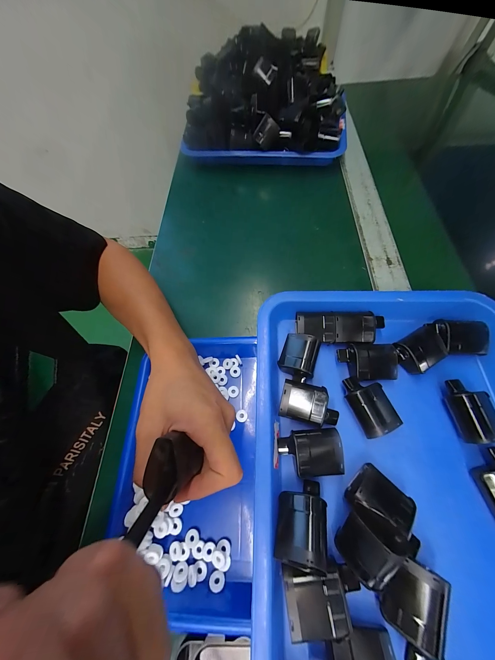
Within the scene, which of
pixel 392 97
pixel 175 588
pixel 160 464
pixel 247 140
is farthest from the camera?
pixel 392 97

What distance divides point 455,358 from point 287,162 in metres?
0.445

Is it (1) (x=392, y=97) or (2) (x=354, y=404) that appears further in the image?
(1) (x=392, y=97)

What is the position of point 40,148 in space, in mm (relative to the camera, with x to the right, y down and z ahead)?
(-259, -227, 277)

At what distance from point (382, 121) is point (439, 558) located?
1.163 m

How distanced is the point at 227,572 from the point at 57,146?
0.502 meters

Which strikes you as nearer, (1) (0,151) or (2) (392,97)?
(1) (0,151)

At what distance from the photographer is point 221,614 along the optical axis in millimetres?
177

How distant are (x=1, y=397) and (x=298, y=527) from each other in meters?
0.304

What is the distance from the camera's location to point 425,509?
189 mm

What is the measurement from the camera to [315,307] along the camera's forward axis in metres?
0.255

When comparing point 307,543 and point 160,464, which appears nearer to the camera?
point 160,464

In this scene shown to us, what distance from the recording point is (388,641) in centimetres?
15.1

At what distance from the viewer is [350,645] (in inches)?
6.09

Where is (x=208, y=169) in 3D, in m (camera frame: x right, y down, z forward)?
(-0.078, -0.326, 0.447)

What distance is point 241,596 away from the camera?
0.616ft

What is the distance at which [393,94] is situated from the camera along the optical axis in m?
0.709

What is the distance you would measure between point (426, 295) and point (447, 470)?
17.2cm

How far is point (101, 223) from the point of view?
14.09 inches

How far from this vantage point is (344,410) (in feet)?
0.741

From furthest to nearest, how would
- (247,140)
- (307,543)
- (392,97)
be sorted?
(392,97) → (247,140) → (307,543)

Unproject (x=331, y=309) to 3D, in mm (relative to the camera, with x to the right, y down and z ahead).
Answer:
(97, -24, 254)

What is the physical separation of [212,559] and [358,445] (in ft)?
0.562
